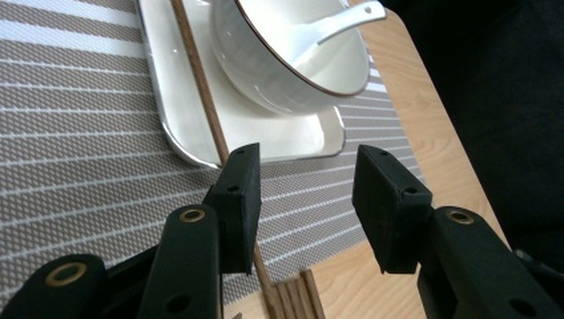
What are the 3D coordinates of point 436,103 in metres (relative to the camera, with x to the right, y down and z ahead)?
(0.251, -0.092, 0.465)

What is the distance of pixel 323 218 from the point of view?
218 millimetres

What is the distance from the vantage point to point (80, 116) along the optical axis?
0.143 m

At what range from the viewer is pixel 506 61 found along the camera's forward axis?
3.261ft

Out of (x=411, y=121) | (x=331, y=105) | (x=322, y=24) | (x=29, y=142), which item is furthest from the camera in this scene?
(x=411, y=121)

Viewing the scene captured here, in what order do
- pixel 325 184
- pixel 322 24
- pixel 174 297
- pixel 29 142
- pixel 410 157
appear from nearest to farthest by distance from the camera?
pixel 174 297, pixel 29 142, pixel 322 24, pixel 325 184, pixel 410 157

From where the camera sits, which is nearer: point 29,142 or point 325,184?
point 29,142

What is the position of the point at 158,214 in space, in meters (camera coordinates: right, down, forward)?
(-0.064, 0.028, 0.149)

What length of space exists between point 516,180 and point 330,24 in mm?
1118

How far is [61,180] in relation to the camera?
5.08 inches

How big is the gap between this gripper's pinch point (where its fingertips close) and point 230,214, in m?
0.045

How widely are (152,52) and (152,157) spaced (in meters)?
0.063

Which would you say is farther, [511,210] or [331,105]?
[511,210]

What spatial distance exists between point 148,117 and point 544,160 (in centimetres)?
121.4

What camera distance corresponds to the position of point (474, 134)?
1.081m

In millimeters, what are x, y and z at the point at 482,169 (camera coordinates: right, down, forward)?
(745, 36, 1068)

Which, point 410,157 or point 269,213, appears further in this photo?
point 410,157

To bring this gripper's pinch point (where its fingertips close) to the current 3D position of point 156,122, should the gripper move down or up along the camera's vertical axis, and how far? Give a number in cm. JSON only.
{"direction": "up", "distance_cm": 2.9}

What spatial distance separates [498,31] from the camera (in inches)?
39.63

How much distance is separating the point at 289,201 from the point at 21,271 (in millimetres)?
142

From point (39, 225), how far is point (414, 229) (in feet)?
0.468

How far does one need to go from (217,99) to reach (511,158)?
1.168 m

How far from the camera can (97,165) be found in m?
0.140

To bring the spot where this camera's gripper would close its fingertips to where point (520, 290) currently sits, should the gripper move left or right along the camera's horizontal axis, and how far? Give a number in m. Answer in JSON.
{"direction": "right", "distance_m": 0.032}

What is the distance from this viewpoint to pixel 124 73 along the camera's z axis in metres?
0.165

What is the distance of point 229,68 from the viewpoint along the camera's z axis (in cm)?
17.5

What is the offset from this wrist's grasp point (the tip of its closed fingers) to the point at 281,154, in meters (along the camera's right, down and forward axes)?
(-0.010, -0.011, 0.099)
